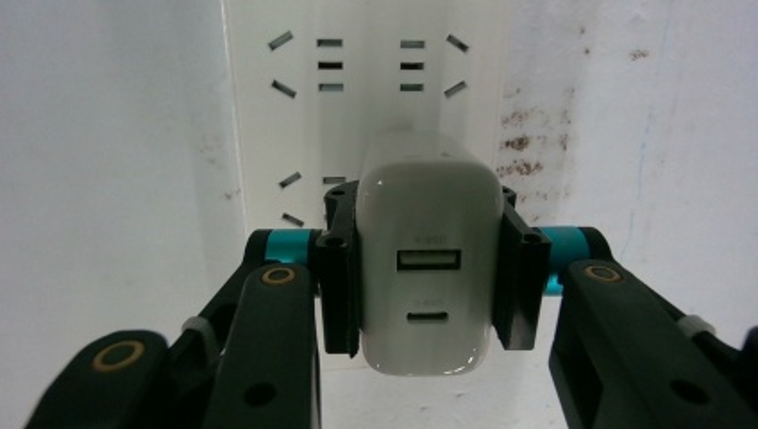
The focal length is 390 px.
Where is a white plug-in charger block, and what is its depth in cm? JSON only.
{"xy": [429, 193], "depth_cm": 8.4}
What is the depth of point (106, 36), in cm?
13.2
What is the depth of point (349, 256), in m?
0.082
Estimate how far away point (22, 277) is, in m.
0.153
